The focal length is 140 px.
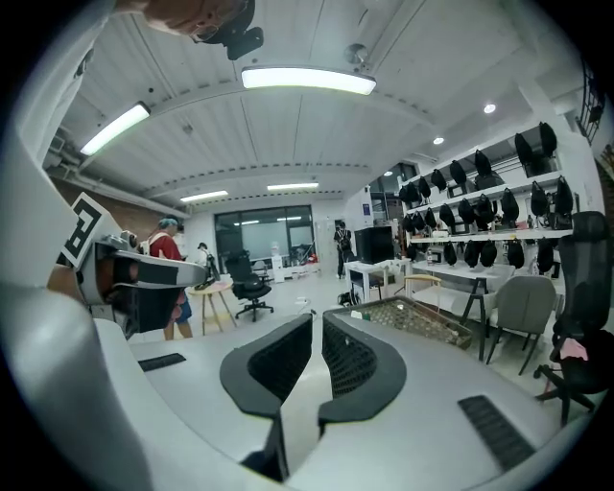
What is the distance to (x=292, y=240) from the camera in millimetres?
4917

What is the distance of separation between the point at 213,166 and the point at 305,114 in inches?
82.15

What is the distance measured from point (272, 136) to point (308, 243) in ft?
11.521

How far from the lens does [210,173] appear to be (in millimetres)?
2594

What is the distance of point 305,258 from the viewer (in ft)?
16.264

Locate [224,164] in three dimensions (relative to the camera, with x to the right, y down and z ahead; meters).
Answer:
(-1.755, -1.586, 2.433)

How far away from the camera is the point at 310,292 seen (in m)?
3.241

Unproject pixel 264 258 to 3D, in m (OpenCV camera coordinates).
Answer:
(-1.641, 0.505, 4.763)

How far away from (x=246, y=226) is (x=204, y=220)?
1486 millimetres

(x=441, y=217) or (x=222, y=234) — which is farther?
(x=222, y=234)

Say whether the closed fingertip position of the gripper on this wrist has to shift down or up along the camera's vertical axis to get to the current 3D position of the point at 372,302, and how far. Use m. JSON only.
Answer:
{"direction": "down", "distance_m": 0.364}

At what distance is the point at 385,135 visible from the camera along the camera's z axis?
2020 millimetres

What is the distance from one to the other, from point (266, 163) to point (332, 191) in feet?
8.720

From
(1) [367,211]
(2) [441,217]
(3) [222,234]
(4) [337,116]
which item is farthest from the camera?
(1) [367,211]

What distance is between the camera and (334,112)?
1570mm

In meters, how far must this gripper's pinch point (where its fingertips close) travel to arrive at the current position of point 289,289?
3.695

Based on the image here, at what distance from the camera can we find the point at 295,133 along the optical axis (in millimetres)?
1965

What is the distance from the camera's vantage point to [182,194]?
3.024 meters

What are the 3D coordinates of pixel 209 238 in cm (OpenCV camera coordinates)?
(-346.6, -17.8, 428.0)

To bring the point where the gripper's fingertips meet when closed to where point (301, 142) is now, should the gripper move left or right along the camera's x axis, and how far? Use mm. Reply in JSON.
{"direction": "left", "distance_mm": 181}

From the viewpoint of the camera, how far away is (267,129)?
5.848 ft

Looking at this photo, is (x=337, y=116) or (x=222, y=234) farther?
(x=222, y=234)

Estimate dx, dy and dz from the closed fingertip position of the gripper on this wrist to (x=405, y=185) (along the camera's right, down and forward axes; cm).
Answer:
(131.9, -87.7, 166.8)

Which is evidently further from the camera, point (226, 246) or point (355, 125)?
point (226, 246)

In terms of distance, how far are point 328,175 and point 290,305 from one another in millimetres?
2972

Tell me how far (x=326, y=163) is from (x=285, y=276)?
11.577ft

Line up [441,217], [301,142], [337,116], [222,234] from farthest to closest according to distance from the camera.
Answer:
[222,234] > [301,142] > [337,116] > [441,217]
